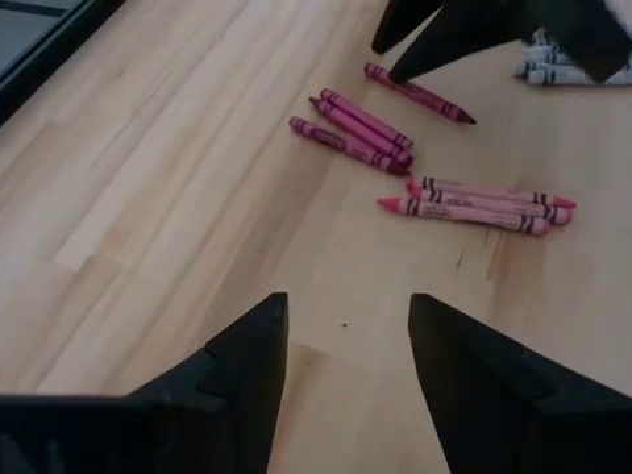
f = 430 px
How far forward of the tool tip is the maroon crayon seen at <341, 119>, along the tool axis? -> 20.0 cm.
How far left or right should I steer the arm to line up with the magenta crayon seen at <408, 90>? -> 5.5 cm to the right.
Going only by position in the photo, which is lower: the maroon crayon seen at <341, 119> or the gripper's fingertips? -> The gripper's fingertips.
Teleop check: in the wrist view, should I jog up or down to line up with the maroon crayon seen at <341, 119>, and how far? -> 3.5 cm up.
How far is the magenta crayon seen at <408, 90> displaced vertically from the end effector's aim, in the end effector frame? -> 5.3 cm up.
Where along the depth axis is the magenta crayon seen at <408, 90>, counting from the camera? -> 29.5 cm.
